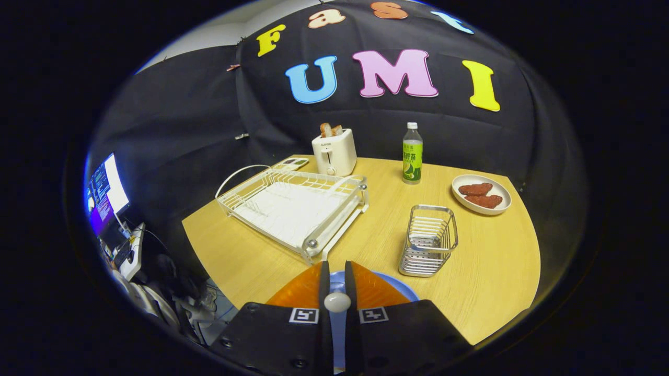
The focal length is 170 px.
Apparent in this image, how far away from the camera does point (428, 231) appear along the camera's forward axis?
30.4 cm

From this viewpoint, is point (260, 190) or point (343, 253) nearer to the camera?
point (343, 253)

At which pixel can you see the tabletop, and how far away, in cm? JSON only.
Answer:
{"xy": [251, 250], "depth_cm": 34.9}

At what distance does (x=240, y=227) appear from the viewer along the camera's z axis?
1.440 ft

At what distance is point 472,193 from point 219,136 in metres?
1.329

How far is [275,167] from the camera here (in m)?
0.791

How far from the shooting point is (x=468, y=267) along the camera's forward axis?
0.208 meters

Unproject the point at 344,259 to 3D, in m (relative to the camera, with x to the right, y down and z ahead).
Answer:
(0.010, 0.136, 0.295)

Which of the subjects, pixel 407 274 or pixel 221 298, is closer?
pixel 407 274

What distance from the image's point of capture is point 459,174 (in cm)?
49.6

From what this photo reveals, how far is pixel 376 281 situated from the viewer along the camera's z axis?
0.103m

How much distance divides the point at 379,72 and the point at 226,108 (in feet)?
3.214

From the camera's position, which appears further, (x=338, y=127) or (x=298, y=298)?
(x=338, y=127)

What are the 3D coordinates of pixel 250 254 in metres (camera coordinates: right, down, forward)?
(-0.209, 0.159, 0.339)

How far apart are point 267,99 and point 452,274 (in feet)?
3.927

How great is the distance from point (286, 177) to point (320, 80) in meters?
0.571

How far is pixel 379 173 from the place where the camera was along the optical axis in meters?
0.594

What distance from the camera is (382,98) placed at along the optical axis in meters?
0.606
